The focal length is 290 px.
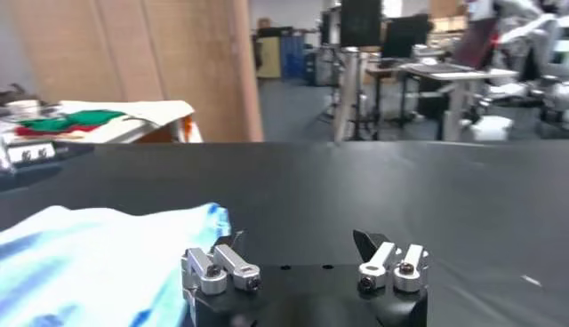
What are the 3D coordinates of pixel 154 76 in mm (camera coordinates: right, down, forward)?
(-829, -576, 1827)

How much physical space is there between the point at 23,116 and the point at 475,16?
292.7 centimetres

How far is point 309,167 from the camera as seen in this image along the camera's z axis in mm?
535

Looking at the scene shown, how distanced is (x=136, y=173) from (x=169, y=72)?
145.9 centimetres

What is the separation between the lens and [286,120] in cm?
387.8

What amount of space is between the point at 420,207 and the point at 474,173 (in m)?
0.150

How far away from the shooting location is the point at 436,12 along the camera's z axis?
5859 mm

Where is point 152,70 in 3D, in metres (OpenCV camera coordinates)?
(-0.834, -0.611, 1.813)

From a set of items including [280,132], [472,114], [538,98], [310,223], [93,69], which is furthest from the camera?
[280,132]

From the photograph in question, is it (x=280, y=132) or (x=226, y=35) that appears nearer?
(x=226, y=35)

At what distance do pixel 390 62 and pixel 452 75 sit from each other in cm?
106.1

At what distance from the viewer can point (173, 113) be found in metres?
1.196

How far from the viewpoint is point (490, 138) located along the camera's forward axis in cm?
248.3

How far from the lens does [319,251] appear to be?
331 millimetres

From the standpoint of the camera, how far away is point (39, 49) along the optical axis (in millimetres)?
1883

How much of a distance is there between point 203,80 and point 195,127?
0.669 metres

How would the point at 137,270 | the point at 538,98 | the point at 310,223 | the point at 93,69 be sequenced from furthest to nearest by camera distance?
1. the point at 93,69
2. the point at 538,98
3. the point at 310,223
4. the point at 137,270

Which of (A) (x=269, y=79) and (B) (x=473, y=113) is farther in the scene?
(A) (x=269, y=79)

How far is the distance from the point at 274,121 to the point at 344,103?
4.958 feet

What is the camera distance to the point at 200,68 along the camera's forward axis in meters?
1.872

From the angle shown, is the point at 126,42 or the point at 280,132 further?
the point at 280,132

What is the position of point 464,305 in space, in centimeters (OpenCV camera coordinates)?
(15.6, 12.0, 25.4)

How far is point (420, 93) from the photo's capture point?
3.581 metres
